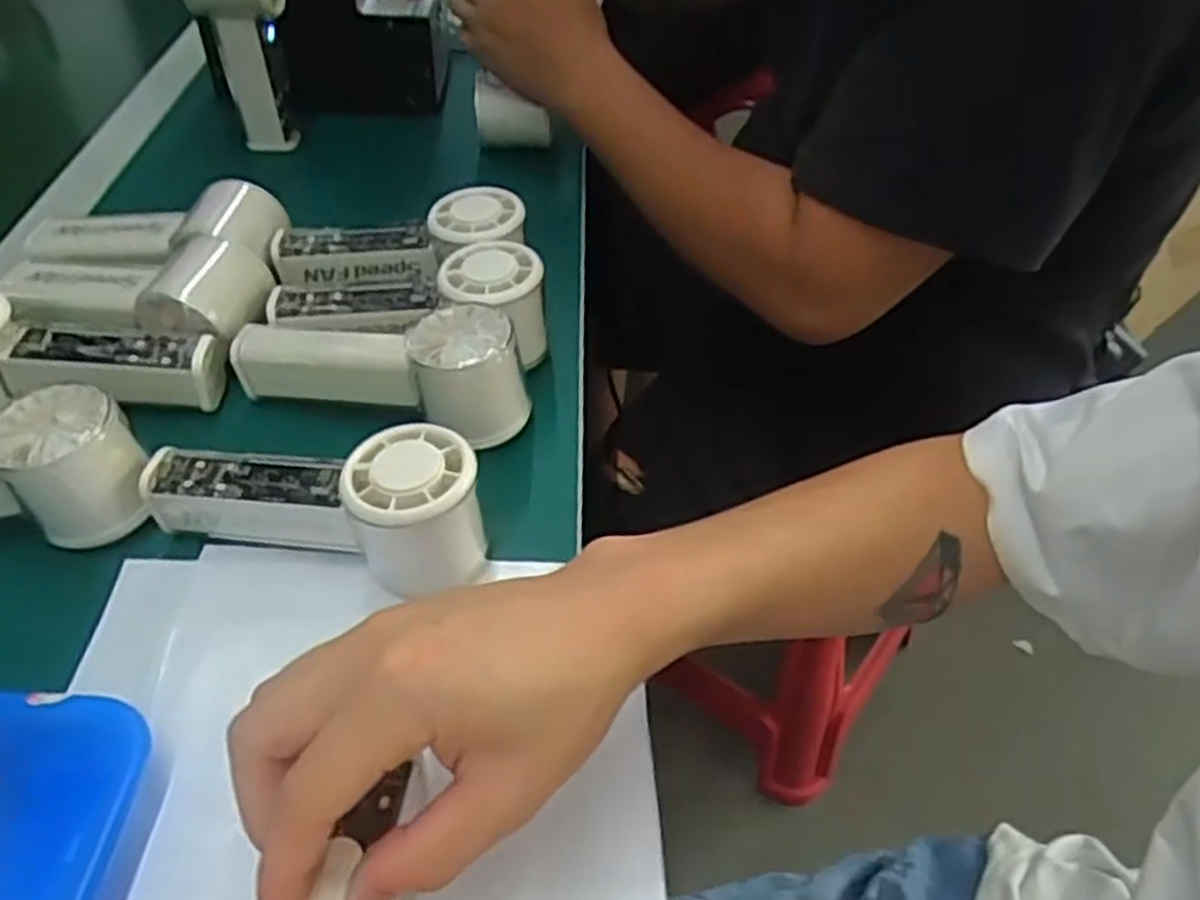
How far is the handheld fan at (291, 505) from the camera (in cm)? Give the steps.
Edges: (139, 493), (477, 460)
True size ≈ 15.6 cm
Size in pixels = √((477 − 139)² + (493 − 460)²) = 340 px
Focal length ≈ 860 px
Distance from the camera = focal length × true size ÷ size in pixels = 860 × 15.6 ÷ 340 = 39.5 cm
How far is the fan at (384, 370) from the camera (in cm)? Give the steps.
Edges: (248, 396), (523, 370)
True size ≈ 14.5 cm
Size in pixels = √((523 − 248)² + (396 − 370)²) = 276 px
Distance from the camera = focal length × true size ÷ size in pixels = 860 × 14.5 ÷ 276 = 45.2 cm
